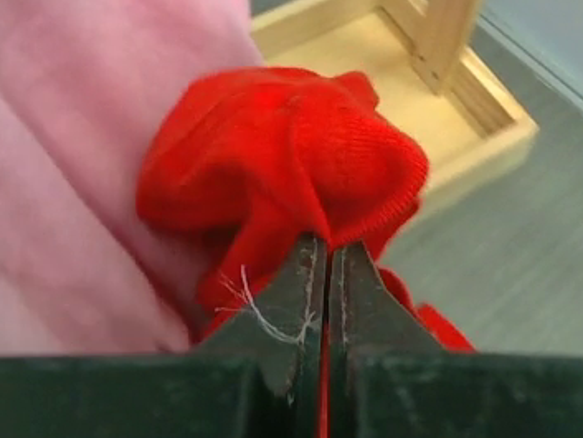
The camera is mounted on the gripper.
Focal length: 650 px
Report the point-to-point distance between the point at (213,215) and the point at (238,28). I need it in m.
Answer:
Around 0.127 m.
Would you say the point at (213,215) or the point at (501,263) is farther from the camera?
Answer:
The point at (501,263).
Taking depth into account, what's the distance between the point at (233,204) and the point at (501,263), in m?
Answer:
Around 0.421 m.
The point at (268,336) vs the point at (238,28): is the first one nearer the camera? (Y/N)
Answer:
Y.
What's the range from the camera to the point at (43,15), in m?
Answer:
Around 0.185 m.
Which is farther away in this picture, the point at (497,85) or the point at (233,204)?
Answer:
The point at (497,85).
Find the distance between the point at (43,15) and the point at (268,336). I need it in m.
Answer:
Around 0.139 m.
